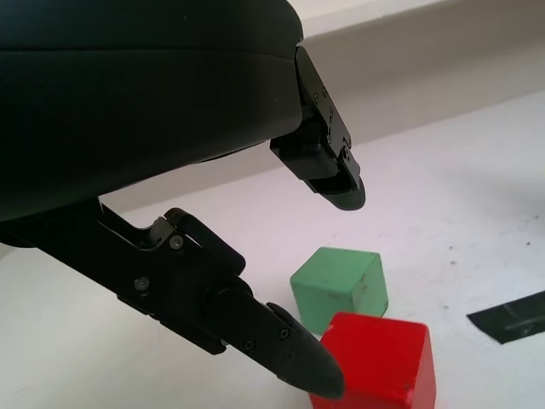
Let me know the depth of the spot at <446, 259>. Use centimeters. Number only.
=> 26.3
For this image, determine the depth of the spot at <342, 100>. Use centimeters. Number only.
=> 63.9
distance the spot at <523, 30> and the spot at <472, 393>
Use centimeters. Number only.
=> 68.6
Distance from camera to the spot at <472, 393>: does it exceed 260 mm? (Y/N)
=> N
